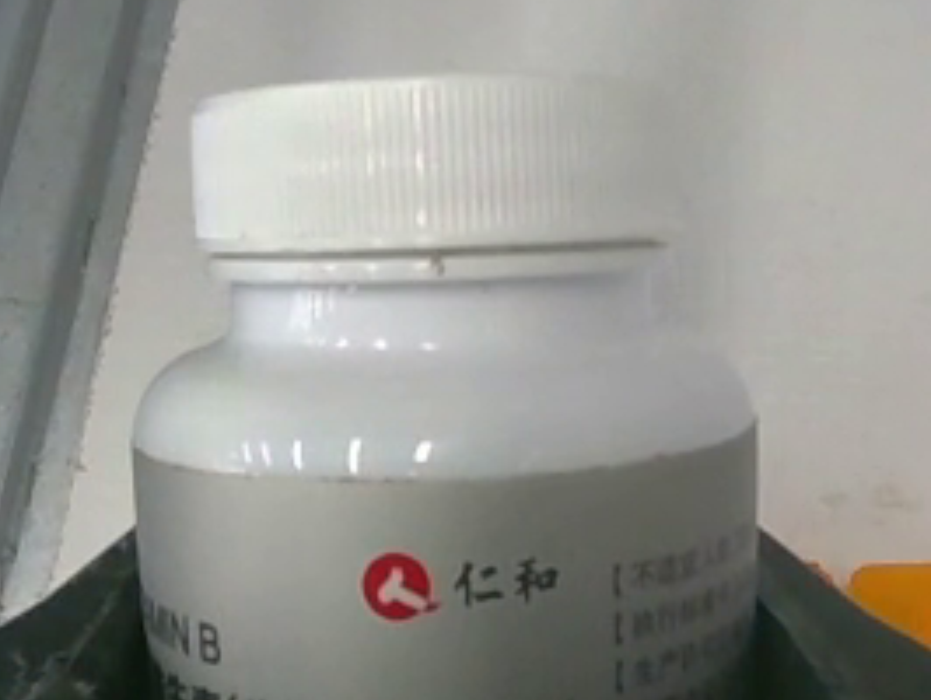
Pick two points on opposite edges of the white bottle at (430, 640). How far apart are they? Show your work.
True span ≈ 4.6 cm
Opposite edges: (148, 640), (754, 640)
Apparent span = 754 - 148 = 606 px
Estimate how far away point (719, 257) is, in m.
0.348
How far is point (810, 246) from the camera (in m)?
0.347
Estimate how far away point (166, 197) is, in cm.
37.1
